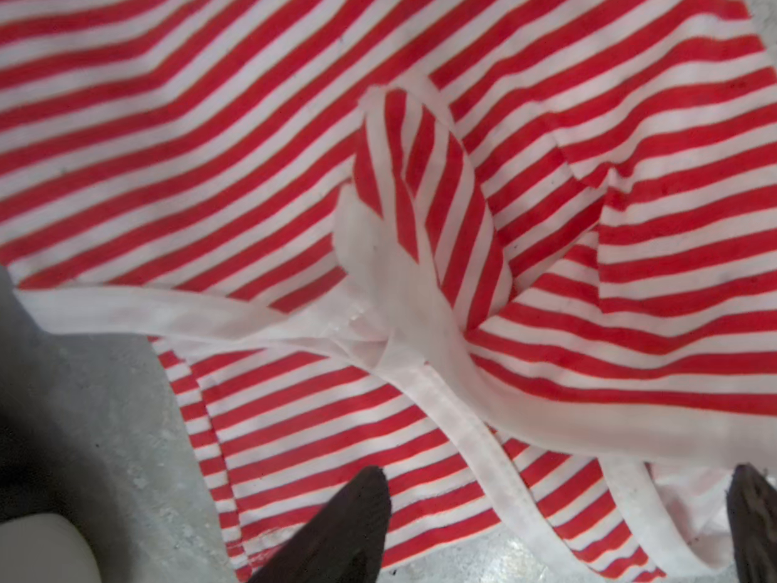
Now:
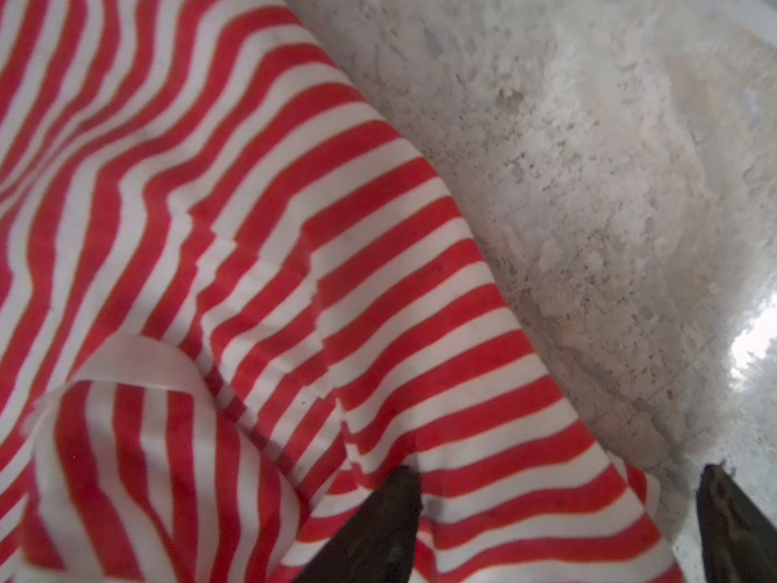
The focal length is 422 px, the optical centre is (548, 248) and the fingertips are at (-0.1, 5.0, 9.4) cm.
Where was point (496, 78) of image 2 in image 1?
out of view
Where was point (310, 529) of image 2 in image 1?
[543, 281]
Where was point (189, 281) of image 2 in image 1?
[501, 40]
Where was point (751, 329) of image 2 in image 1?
out of view
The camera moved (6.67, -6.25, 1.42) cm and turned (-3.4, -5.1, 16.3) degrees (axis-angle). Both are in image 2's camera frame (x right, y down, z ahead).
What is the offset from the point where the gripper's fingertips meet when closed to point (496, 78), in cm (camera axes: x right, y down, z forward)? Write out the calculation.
Same point in image 1: out of view, so can't triangulate
Estimated depth ≈ 9.4 cm
Right of the camera ≈ -1.1 cm
Down from the camera ≈ -3.6 cm
From the fingertips = (right, down, depth) − fingertips = (-1.1, -3.6, 9.4) − (-0.1, 5.0, 9.4) = (-1.0, -8.6, 0.0) cm
Between the fingers? no
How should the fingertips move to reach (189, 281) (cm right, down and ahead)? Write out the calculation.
Same point in image 1: (501, 40)
Lens distortion: small
Corrected for the turn = (501, 40) rotated by (3.4, 5.1, -16.3) degrees = (476, 28)
Shift in x = 476 − 189 = 287 px
Pixels from centre = 476 − 548 = -72 px
Depth = (focal length × move right − pixels from centre × move ahead) / shift = (422 × 6.67 − (-72) × 1.42) / 287 = (2814.74 − (-102.24)) / 287 = 2916.98 / 287 = 10.2 cm
Right of the camera = (x − centre x) × depth / focal length = (189 − 548) × 10.2 / 422 = -8.7 cm
Down from the camera = (y − centre y) × depth / focal length = (281 − 248) × 10.2 / 422 = 0.8 cm
From the fingertips = (right, down, depth) − fingertips = (-8.7, 0.8, 10.2) − (-0.1, 5.0, 9.4) = (-8.6, -4.2, 0.8) cm
Between the fingers? no
